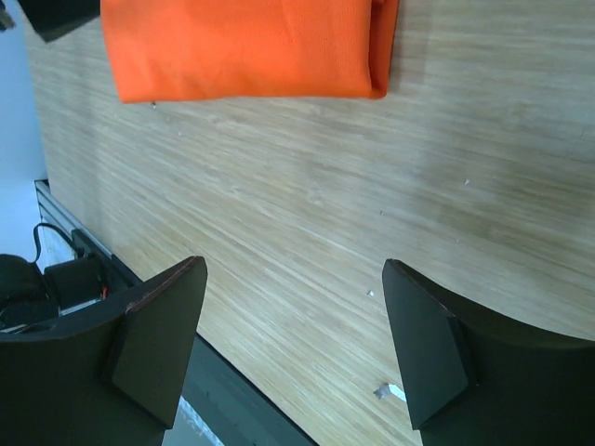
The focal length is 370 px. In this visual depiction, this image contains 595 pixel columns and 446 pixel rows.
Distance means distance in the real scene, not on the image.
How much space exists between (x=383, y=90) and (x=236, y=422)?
1.069ft

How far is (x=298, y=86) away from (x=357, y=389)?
185 mm

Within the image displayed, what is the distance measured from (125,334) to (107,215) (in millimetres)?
441

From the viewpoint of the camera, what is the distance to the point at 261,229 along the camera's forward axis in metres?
0.261

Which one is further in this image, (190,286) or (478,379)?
(190,286)

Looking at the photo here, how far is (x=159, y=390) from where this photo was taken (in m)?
0.101

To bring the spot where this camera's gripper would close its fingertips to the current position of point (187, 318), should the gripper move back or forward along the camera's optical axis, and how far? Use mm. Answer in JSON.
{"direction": "back", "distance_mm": 25}

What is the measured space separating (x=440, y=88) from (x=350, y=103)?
47 millimetres

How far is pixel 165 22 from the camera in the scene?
0.205 m

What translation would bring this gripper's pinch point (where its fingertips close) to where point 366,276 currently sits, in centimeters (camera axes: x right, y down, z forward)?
(4.1, 1.3, 5.7)

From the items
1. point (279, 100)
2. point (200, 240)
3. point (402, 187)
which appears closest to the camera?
point (402, 187)

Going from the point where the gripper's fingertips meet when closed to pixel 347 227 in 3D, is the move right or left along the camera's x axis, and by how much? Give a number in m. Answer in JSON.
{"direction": "right", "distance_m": 0.030}

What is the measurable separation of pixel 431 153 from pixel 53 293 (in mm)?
481

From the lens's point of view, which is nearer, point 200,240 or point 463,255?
point 463,255

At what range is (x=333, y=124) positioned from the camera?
19.8 cm

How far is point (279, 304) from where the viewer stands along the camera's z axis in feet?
0.874

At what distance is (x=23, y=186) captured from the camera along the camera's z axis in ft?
2.212

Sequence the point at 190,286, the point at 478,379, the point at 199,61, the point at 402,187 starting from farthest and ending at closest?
the point at 199,61 → the point at 402,187 → the point at 190,286 → the point at 478,379

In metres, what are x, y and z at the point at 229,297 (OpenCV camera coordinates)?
(-0.060, 0.064, 0.311)

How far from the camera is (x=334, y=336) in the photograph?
9.26 inches

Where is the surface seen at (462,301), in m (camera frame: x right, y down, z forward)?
(0.044, 0.021, 0.097)

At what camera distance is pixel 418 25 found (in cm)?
15.6

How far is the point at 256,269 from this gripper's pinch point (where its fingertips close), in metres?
0.131

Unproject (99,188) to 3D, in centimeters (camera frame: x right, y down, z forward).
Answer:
(-25.7, -4.4, 46.6)

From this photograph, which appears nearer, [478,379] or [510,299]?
[478,379]

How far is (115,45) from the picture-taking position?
9.79 inches

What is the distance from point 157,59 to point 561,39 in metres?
0.207
